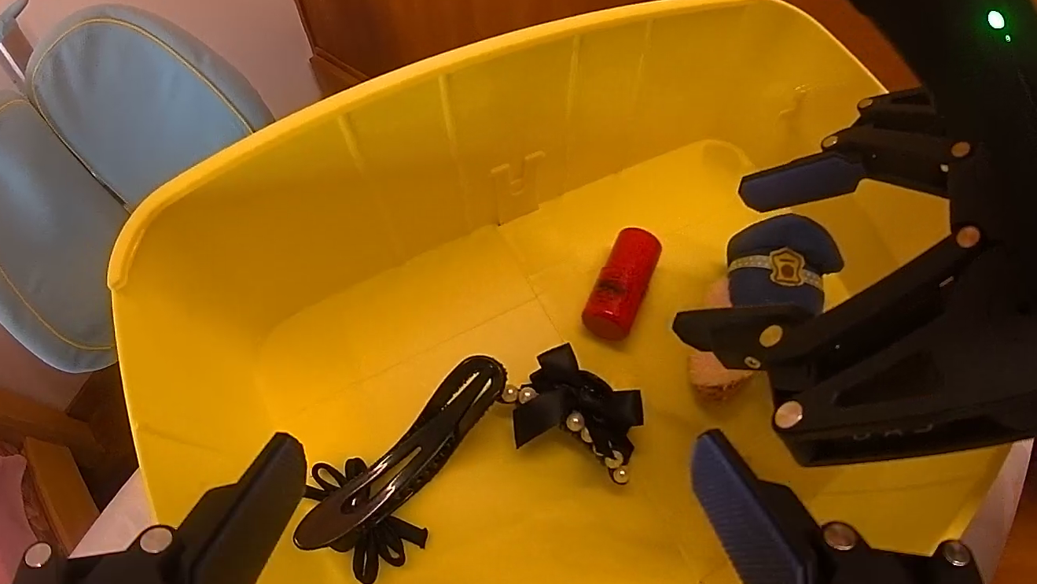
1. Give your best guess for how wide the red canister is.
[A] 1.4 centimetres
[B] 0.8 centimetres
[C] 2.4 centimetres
C
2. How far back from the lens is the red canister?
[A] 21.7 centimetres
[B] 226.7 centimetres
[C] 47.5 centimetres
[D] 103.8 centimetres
A
